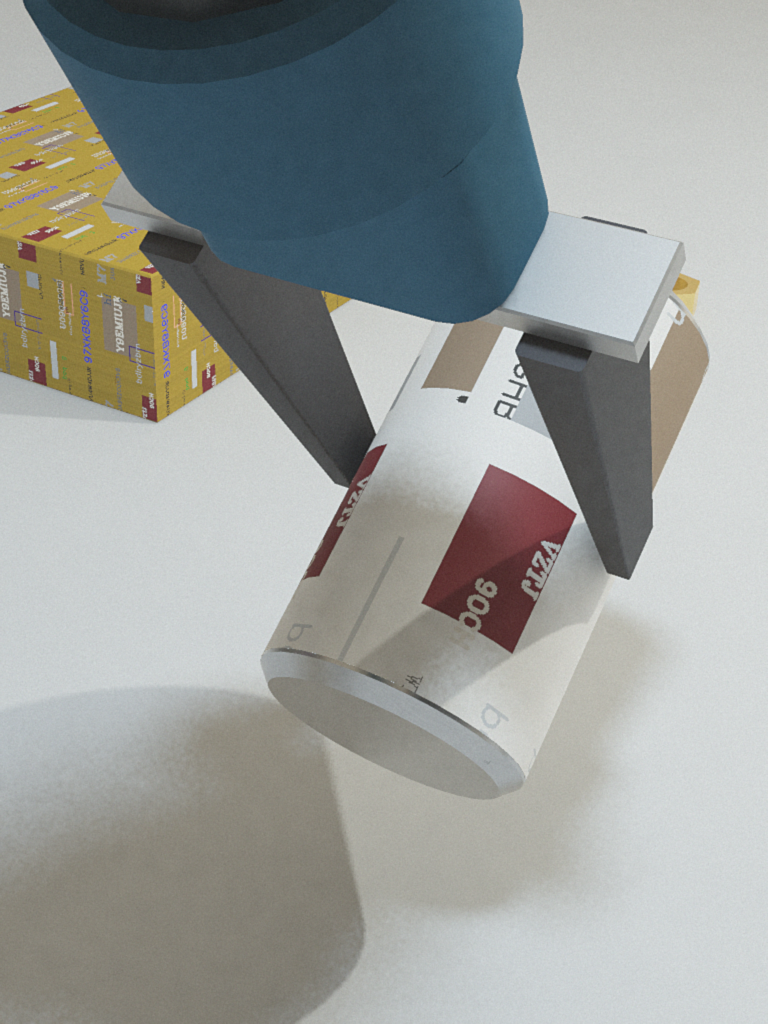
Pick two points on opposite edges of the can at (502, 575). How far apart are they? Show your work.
Real size ≈ 6.4 cm
Endpoints: (345, 494), (594, 623)
Size in the image = √((594 - 345)² + (623 - 494)²) = 280 px
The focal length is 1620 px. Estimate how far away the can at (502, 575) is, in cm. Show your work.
Distance from the camera = focal length × real size / size in the image = 1620 × 6.4 / 280 = 37.0 cm
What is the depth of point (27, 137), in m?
0.698
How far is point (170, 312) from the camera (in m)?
0.590
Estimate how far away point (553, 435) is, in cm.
30.3
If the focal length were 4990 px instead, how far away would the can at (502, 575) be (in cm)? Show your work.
Distance from the camera = focal length × real size / size in the image = 4990 × 6.4 / 280 = 114.1 cm
